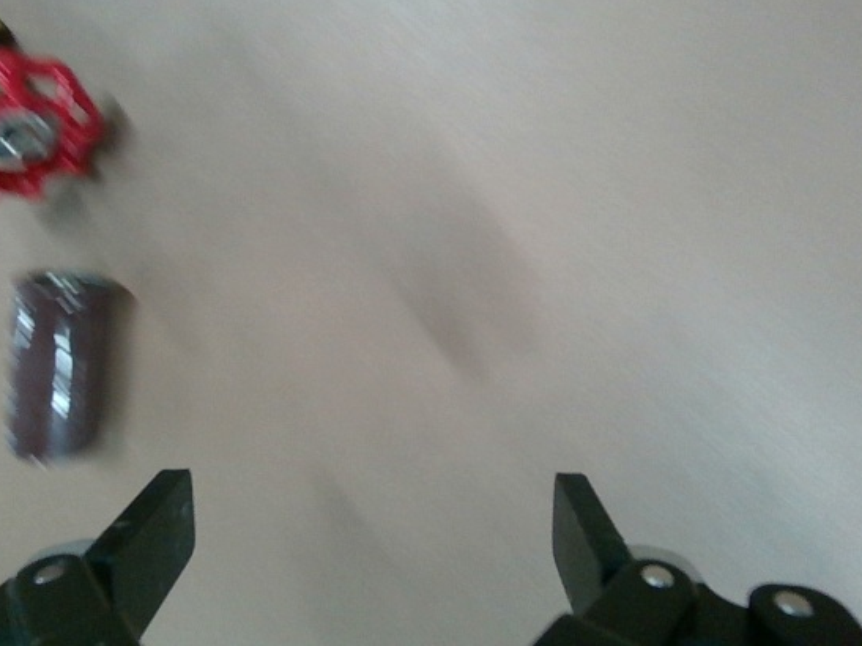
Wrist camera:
Estimate the sideways and vertical offset of the dark cylindrical capacitor at (57, 361) from the gripper's line of sight.
a. 108 millimetres right; 30 millimetres up
b. 108 millimetres left; 30 millimetres down
c. 108 millimetres left; 30 millimetres up
d. 108 millimetres right; 30 millimetres down
Answer: c. 108 millimetres left; 30 millimetres up
To point the jaws dead-on at the red-handled brass valve at (3, 128), how much should they move horizontally and vertically in the end effector's frame?
a. 108 millimetres left; 103 millimetres up
b. 108 millimetres left; 103 millimetres down
c. 108 millimetres right; 103 millimetres down
d. 108 millimetres right; 103 millimetres up
Answer: a. 108 millimetres left; 103 millimetres up
What forward advance puts the fingertips level with the dark cylindrical capacitor at (57, 361)?
a. 22 millimetres
b. 42 millimetres
Answer: b. 42 millimetres
Give the depth of the red-handled brass valve at (3, 128) relative to the camera.
a. 351 millimetres
b. 176 millimetres
Answer: b. 176 millimetres
